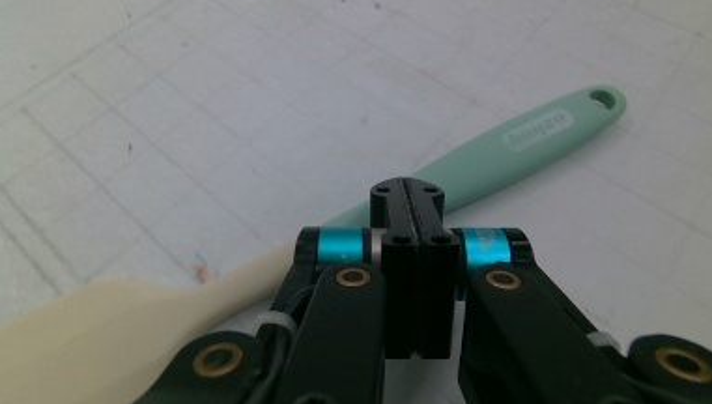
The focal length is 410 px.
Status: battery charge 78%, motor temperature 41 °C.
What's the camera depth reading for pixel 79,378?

The depth is 3.4 inches.

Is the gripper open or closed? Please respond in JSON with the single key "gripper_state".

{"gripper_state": "closed"}

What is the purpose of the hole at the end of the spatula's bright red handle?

The handle is pale green rather than red, and its hole is presumably for hanging the spatula.

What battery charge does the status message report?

78%

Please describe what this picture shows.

The picture shows a black robotic gripper with bright blue parts in front of a spatula with a green handle and a cream-coloured head, which lies on a pale surface marked with faint lines.

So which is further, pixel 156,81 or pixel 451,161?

The more distant is pixel 156,81.

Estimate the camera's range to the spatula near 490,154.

4.7 inches.

